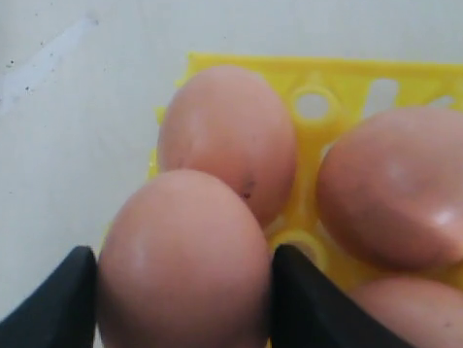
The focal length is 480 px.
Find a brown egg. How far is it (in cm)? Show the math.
Pixel: (184, 272)
Opposite edges: (97, 288), (269, 288)
Size in pixels = 269 - 97 = 172 px
Actual size ~ 3.7 cm
Depth = focal length * actual size / size in pixels = 480 * 3.7 / 172 = 10.3 cm
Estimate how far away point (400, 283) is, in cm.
11.2
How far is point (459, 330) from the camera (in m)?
0.10
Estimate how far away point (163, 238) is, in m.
0.10
